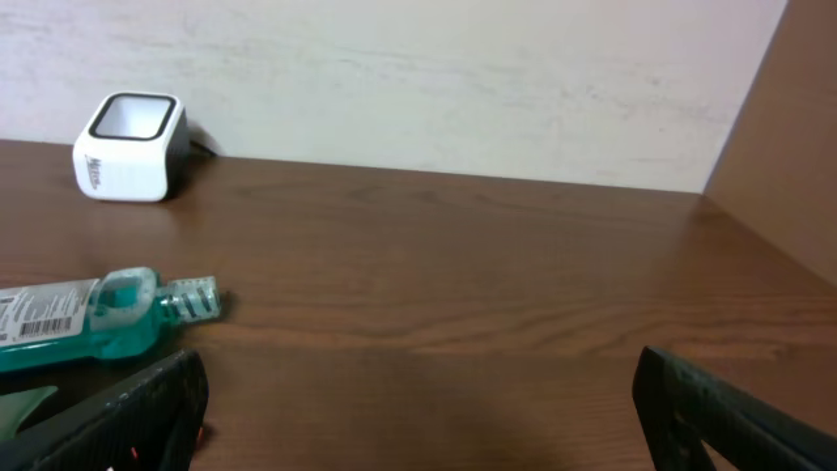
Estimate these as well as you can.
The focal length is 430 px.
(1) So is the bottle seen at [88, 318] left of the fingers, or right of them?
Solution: Confirmed: left.
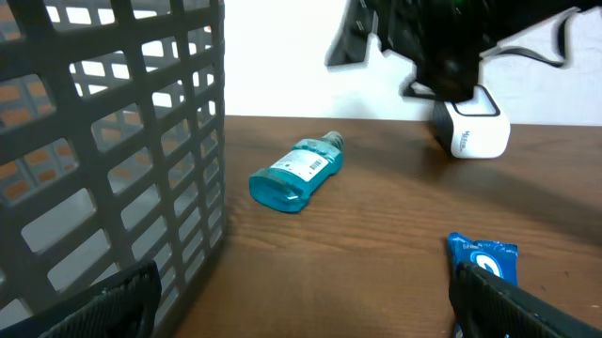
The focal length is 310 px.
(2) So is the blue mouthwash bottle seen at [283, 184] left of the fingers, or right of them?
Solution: Confirmed: left.
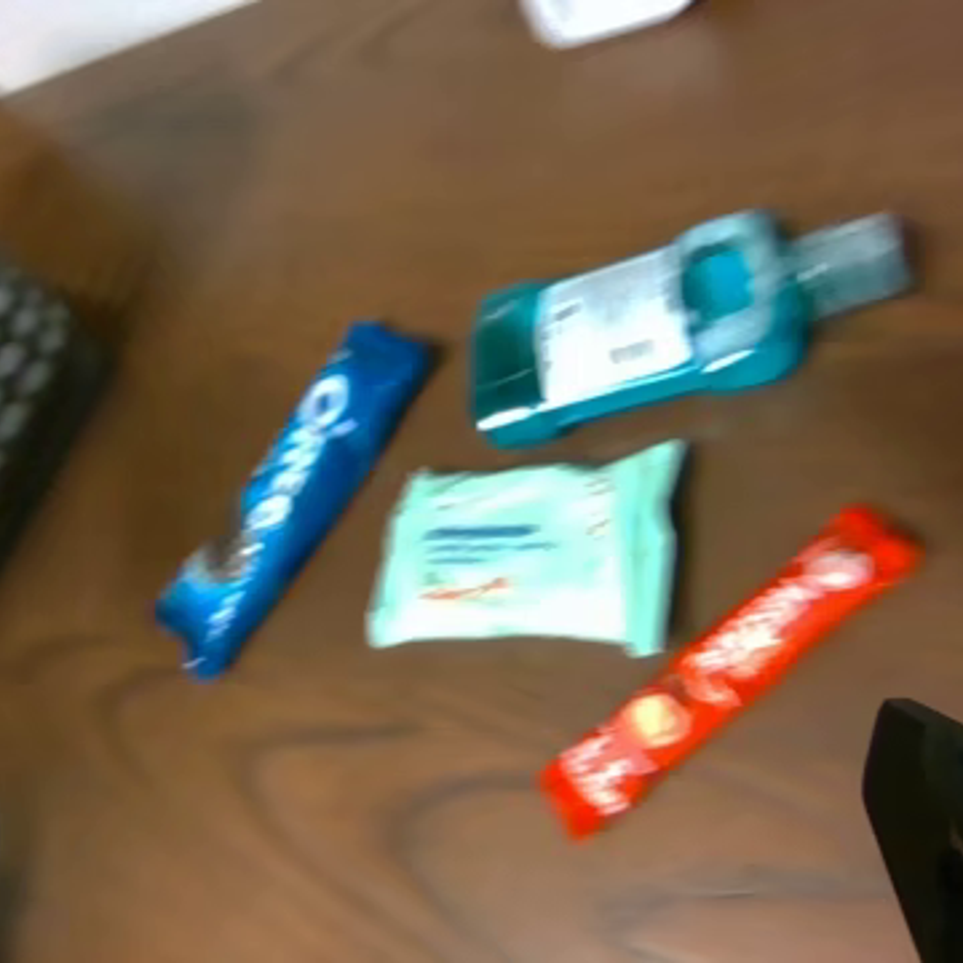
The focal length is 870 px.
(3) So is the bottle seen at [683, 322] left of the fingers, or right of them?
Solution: Confirmed: right.
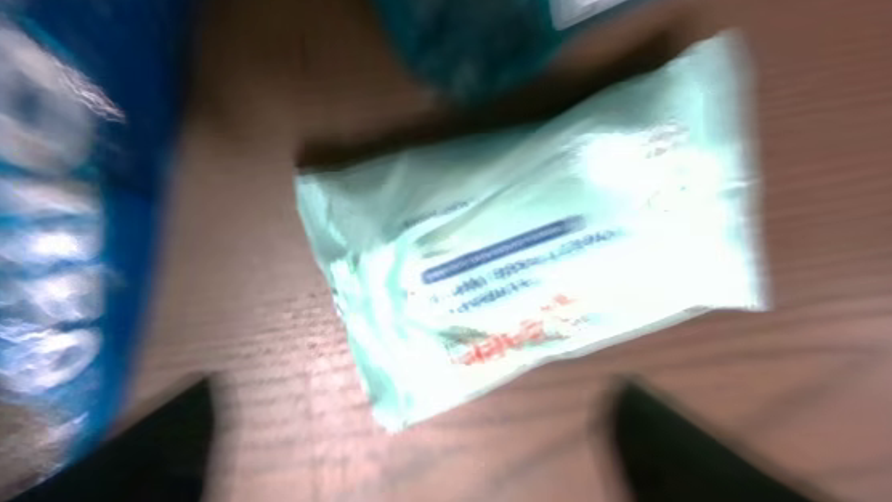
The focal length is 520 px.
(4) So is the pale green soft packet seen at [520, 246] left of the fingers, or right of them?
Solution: Confirmed: right.
